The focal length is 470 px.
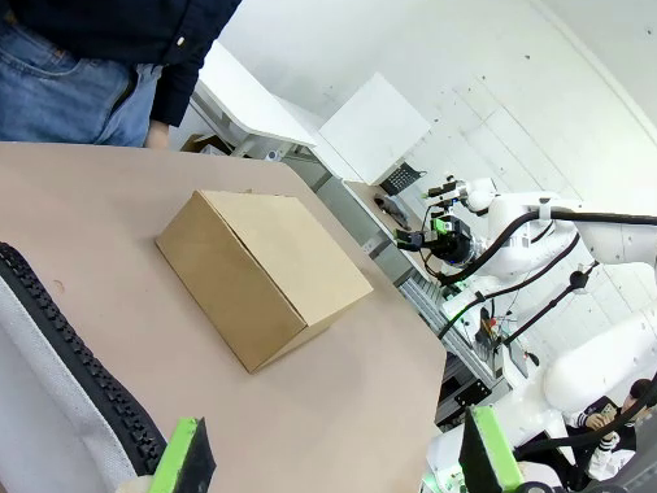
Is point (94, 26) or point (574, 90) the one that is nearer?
point (94, 26)

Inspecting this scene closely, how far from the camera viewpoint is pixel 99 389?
0.20 meters

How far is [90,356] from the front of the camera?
0.22 meters

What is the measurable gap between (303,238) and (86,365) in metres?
0.39

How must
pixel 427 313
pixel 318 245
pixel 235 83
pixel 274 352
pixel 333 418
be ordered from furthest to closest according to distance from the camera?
pixel 427 313
pixel 235 83
pixel 318 245
pixel 333 418
pixel 274 352

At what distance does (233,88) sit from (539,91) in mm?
2544

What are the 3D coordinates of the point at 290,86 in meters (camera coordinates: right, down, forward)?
(-0.234, -1.023, 2.877)

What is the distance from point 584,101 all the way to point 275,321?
10.842 feet

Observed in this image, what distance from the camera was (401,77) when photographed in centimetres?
319.6

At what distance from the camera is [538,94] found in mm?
2984

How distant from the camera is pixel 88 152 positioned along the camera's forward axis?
1.658 feet

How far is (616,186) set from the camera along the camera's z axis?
9.619 ft

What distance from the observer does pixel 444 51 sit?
3095mm

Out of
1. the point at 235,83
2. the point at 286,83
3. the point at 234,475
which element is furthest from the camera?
the point at 286,83

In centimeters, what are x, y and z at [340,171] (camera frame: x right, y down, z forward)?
(5.5, -32.7, 204.4)

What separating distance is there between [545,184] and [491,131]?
53.1 centimetres

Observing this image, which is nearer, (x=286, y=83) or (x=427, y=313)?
(x=427, y=313)

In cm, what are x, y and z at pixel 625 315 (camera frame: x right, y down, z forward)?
(223.1, 47.9, 301.8)

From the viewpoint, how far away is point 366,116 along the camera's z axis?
219.7cm

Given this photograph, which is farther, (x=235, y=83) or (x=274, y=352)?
(x=235, y=83)

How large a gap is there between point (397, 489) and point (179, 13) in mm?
651

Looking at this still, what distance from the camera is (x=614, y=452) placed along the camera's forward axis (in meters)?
1.97

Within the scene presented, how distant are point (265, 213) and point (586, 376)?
0.63 m
